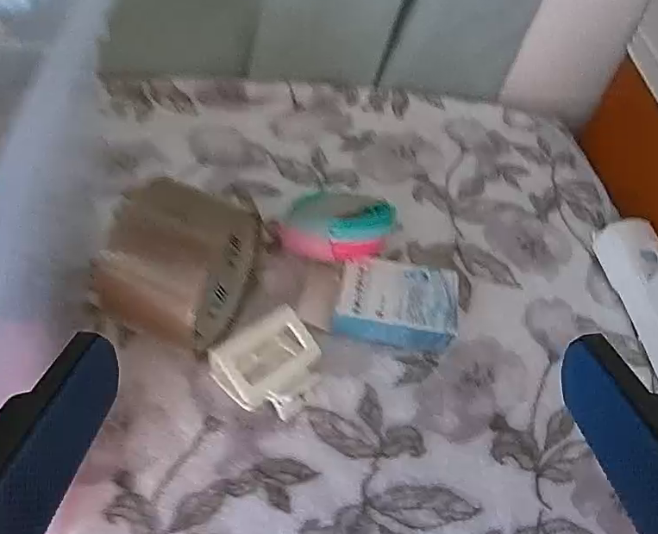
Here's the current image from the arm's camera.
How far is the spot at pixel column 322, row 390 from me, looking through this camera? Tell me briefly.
Around 292 mm.
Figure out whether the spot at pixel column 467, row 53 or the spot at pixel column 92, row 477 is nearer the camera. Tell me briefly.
Pretty sure it's the spot at pixel column 92, row 477.
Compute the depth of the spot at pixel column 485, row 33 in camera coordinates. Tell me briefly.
Depth: 408 mm.
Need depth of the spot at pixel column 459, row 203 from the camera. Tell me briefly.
That's 394 mm.
